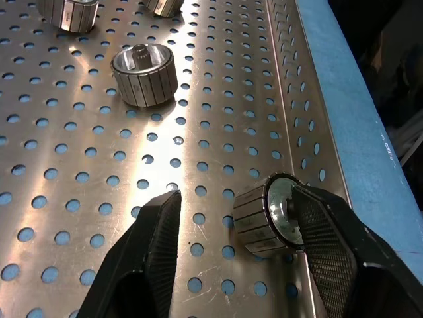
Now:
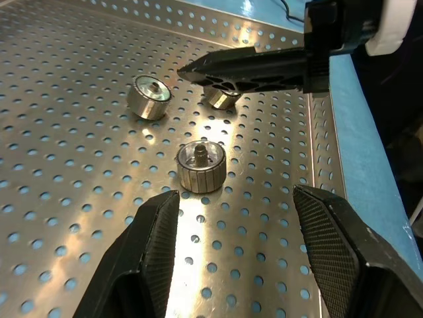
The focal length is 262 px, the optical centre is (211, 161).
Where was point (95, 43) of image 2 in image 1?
out of view
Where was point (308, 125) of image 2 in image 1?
[269, 30]
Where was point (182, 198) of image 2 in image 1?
[127, 117]
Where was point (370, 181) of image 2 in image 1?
[340, 83]
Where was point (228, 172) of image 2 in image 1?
[180, 84]
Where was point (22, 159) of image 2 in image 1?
out of view
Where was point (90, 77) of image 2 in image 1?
out of view
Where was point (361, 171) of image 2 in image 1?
[330, 73]
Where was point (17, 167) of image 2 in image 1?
out of view
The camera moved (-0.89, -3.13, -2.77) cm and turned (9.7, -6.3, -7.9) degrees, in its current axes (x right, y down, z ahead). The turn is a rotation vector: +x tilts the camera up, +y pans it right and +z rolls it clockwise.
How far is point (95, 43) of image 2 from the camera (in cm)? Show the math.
Same point in image 1: out of view, so can't triangulate
Estimated depth: about 28.5 cm
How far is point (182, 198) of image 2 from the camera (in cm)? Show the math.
Same point in image 1: (127, 117)
Lens distortion: small
With the camera's turn undone = (127, 117) rotated by (-9.7, 6.3, 7.9) degrees = (162, 154)
Parallax in y = 154 - 198 = -44 px
Pixels from centre = 154 - 161 = -7 px
Depth = (focal length * move down - pixels from centre * move ahead) / parallax = (262 * (-3.13) - (-7) * (-2.77)) / (-44) = (-820.06 - 19.39) / (-44) = -839.45 / (-44) = 19.1 cm
